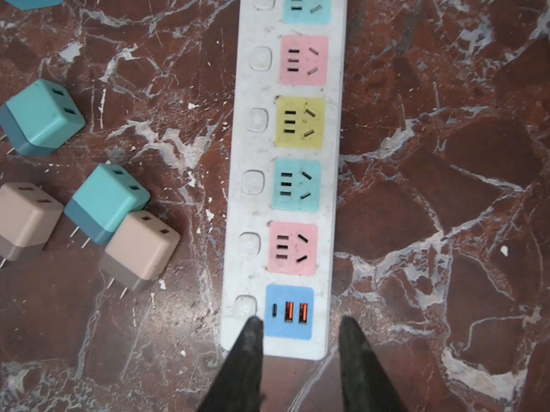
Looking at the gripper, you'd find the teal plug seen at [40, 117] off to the left in this shot.
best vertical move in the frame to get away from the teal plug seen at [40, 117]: down
